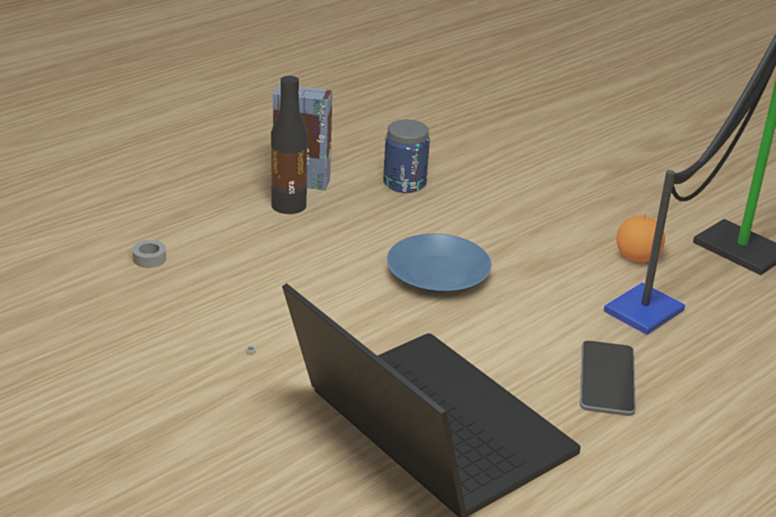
1. Given the surface at (634, 337) and the laptop @ (419, 426), return the one farther from the camera.
surface at (634, 337)
2. Please compute the straight-line distance between the laptop @ (419, 426) and the plate @ (439, 262). Report lengths in centimetres.
57
3. What's the depth to the plate @ (439, 262) in centimetres?
200
4. Give the 3D distance separating the phone @ (607, 378) and the surface at (177, 434). Report lengths in centimetres.
59
5. Would you say the surface at (643, 233) or the surface at (511, 69) is farther from the camera?
surface at (511, 69)
6. Find the distance between the surface at (503, 405) and the surface at (634, 337). Report lengths in centimetres.
28
7. Between the surface at (461, 476) and the surface at (63, 336), what's the distance in centimetres?
62
